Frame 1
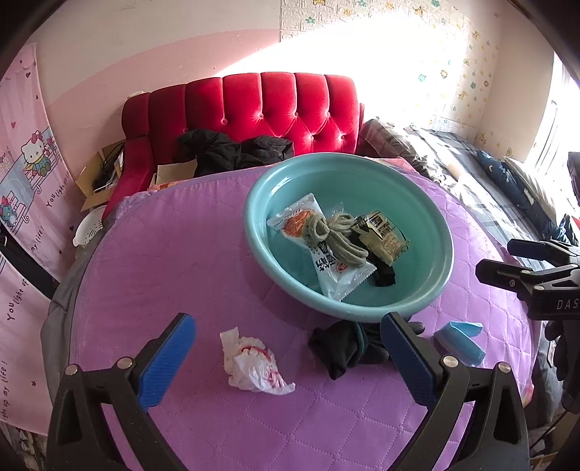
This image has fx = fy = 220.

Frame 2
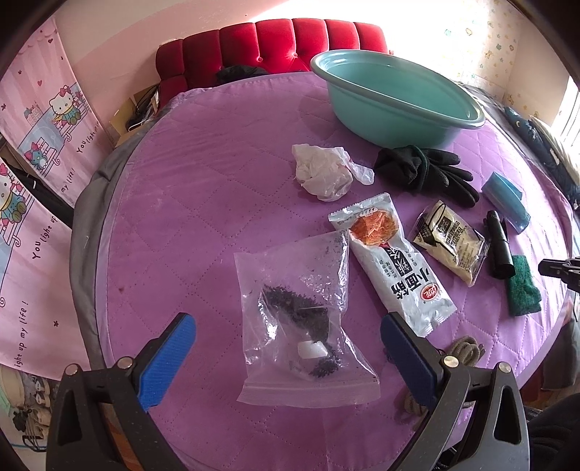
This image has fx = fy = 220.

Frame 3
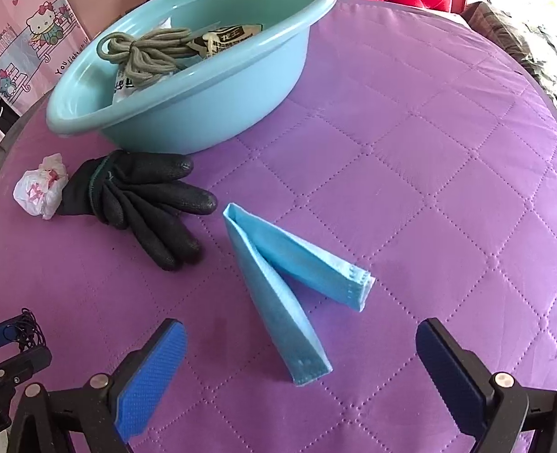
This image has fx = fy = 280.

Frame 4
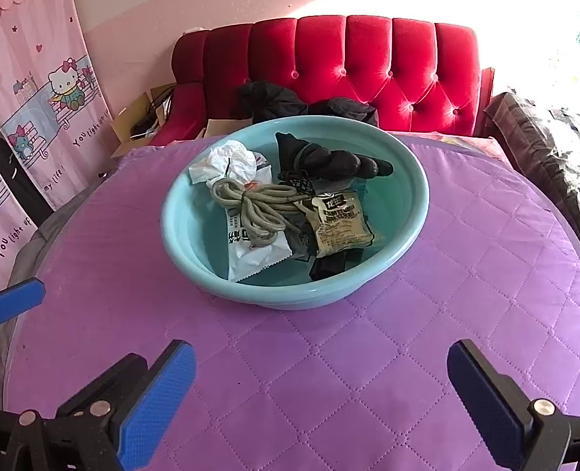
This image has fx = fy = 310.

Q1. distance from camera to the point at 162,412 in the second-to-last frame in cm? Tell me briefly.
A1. Maybe 14.3cm.

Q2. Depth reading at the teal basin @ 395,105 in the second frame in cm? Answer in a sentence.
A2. Its depth is about 16.8cm.

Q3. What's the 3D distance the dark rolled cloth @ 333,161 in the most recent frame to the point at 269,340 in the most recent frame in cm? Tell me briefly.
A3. Straight line: 19.8cm.

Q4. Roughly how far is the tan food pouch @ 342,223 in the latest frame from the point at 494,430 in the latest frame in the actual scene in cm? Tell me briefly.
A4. Roughly 25.3cm.

